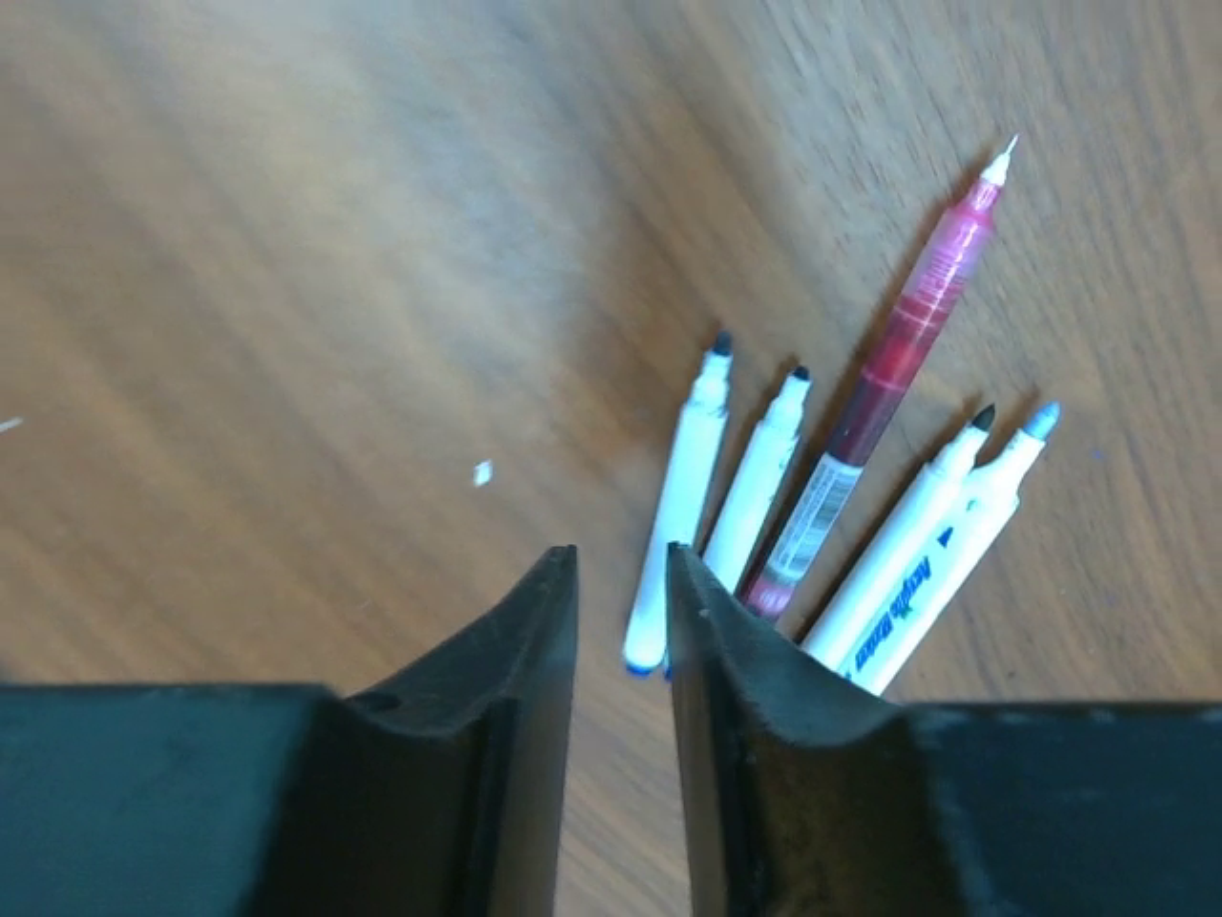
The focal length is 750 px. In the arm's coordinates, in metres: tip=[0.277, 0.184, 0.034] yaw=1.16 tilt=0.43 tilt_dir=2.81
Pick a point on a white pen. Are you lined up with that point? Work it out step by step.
White pen: at (684, 488)
Spot straight below the gripper: (624, 504)
Gap right in the picture ≈ 0.013 m
Gap up in the picture ≈ 0.009 m
Picture right, in the arm's axes = (cos(yaw), sin(yaw)) = (cos(1.16), sin(1.16)) = (0.399, 0.917)
Picture up, in the arm's axes = (-sin(yaw), cos(yaw)) = (-0.917, 0.399)
Move = gap right × picture right + gap up × picture up = 0.013 × (0.399, 0.917) + 0.009 × (-0.917, 0.399) = (-0.003, 0.016) m
Target = tip + move = (0.277, 0.184) + (-0.003, 0.016) = (0.274, 0.200) m
Length of the move = √((-0.003)² + 0.016²) = 0.016 m
Lined up (within 0.02 m)? 0.016 < 0.02, so yes
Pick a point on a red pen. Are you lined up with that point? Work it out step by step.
Red pen: at (900, 363)
Spot straight below the gripper: (624, 504)
Gap right in the picture ≈ 0.053 m
Gap up in the picture ≈ 0.037 m
Picture right, in the arm's axes = (cos(yaw), sin(yaw)) = (cos(1.16), sin(1.16)) = (0.399, 0.917)
Picture up, in the arm's axes = (-sin(yaw), cos(yaw)) = (-0.917, 0.399)
Move = gap right × picture right + gap up × picture up = 0.053 × (0.399, 0.917) + 0.037 × (-0.917, 0.399) = (-0.013, 0.063) m
Target = tip + move = (0.277, 0.184) + (-0.013, 0.063) = (0.264, 0.247) m
Length of the move = √((-0.013)² + 0.063²) = 0.064 m
Lined up (within 0.02 m)? 0.064 ≥ 0.02, so no
